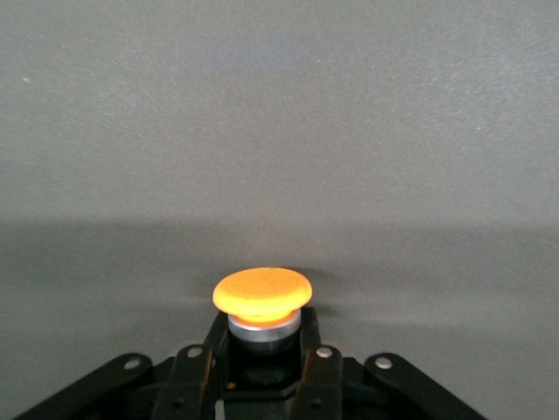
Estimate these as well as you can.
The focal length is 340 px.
The real-world distance between pixel (62, 235) and pixel (86, 256) is approximately 15 millimeters.
Relative to the camera, pixel (532, 205) sits at a depth of 156 millimeters.
The range from the camera to pixel (514, 341) is 164 millimeters.
The real-world distance between pixel (316, 311) and pixel (532, 205) is approximately 112 millimeters.
The segment joining pixel (209, 276) and pixel (417, 102) has a length of 125 millimeters.
